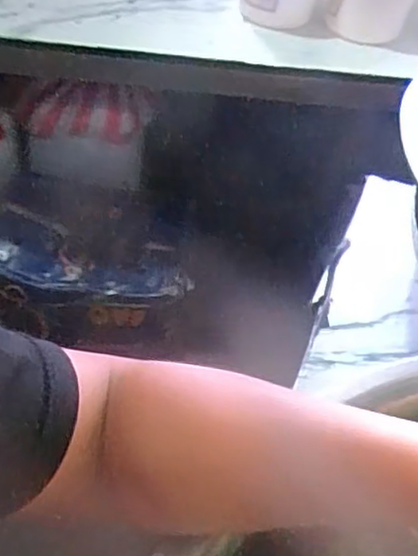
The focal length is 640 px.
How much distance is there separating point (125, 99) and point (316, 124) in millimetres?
414

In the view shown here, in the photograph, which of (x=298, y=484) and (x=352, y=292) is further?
(x=352, y=292)

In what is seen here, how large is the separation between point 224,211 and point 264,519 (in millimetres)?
1241

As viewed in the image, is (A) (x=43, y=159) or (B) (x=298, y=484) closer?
(B) (x=298, y=484)

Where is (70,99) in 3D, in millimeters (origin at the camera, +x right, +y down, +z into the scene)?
(-309, -395, 1417)

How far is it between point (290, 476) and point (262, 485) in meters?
0.02

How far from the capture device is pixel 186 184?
155.0cm

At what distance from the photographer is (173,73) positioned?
44.09 inches

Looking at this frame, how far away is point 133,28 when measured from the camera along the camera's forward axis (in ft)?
3.74

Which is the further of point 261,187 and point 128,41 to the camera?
point 261,187

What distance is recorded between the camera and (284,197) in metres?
1.52

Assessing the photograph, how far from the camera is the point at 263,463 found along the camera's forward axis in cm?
30.3

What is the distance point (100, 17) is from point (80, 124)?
36.9cm

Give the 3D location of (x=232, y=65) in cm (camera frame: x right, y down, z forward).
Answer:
(3.9, -36.1, 111.2)

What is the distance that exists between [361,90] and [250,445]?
3.199 feet

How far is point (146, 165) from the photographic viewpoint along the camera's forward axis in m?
1.58

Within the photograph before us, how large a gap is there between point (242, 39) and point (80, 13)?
0.30m

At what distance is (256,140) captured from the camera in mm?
1422

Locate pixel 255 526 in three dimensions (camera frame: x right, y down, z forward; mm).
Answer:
(22, 120, 306)

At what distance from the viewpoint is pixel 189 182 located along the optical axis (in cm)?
155.0

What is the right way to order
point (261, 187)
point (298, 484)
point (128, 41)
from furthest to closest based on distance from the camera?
1. point (261, 187)
2. point (128, 41)
3. point (298, 484)

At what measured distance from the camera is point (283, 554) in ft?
1.42

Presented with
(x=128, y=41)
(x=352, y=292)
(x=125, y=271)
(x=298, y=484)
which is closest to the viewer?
(x=298, y=484)
